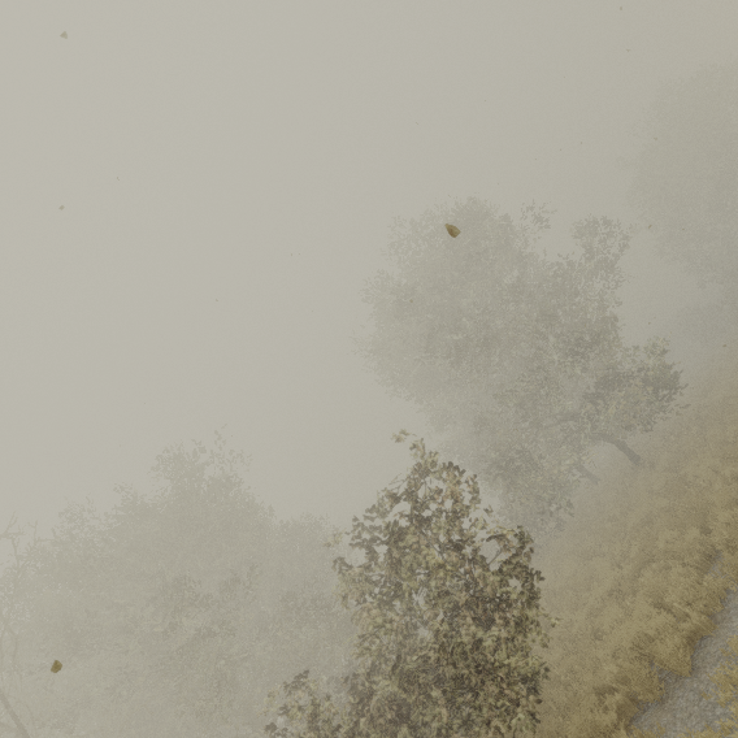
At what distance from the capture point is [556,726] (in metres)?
7.31

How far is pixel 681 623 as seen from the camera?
270 inches

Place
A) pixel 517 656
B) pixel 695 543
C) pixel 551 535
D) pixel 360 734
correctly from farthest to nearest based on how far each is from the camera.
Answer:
pixel 551 535 > pixel 695 543 > pixel 360 734 > pixel 517 656

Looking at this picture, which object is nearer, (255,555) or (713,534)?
(713,534)

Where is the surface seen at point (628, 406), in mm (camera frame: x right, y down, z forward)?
(11469, 1646, 17951)

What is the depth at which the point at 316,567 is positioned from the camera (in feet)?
76.9

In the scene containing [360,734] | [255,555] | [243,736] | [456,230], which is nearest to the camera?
[456,230]

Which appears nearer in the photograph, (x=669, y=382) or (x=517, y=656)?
(x=517, y=656)

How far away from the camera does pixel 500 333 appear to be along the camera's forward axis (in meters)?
19.0

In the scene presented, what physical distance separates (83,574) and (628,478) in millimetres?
23913

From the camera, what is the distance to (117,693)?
15.3 m

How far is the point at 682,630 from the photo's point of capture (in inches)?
282

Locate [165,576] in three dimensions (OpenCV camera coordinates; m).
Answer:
(-7.72, 7.94, 16.09)

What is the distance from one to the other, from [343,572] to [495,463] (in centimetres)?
1164

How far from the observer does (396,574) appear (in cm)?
817

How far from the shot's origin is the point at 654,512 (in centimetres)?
1323

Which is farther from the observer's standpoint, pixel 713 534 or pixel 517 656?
pixel 713 534

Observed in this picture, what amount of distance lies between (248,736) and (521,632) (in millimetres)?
15125

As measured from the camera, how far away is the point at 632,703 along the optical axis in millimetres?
6439

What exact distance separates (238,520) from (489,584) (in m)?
15.1

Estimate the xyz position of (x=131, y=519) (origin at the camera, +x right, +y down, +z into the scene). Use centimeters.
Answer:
(-1019, 650, 1825)
